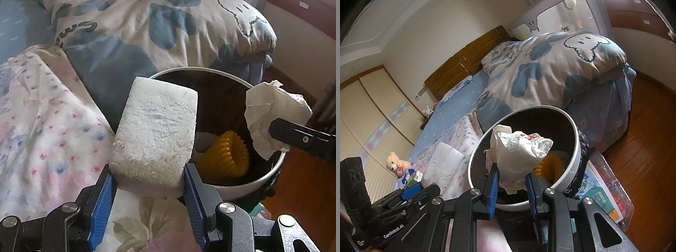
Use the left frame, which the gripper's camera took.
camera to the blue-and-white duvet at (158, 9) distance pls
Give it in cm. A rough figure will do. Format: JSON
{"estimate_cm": 43}
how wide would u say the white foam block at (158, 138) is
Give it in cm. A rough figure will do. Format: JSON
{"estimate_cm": 5}
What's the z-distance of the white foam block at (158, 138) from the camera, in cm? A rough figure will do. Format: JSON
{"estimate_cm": 12}
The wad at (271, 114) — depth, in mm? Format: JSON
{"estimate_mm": 158}
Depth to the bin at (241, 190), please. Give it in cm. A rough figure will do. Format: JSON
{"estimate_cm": 17}
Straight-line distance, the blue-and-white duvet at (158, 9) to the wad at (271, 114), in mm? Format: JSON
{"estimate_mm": 373}
